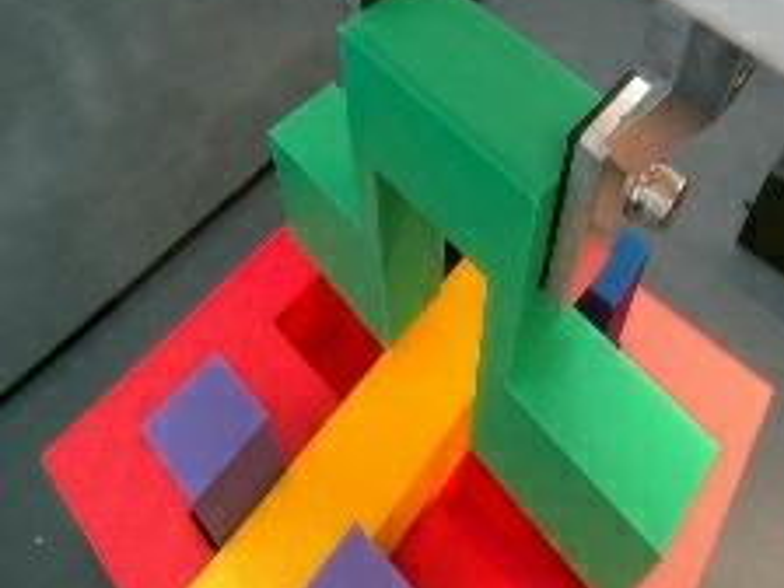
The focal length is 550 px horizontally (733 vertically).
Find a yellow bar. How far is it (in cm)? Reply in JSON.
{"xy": [397, 439], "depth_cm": 20.5}
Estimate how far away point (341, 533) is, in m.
0.188
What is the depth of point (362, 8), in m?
0.144
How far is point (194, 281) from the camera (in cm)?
34.4
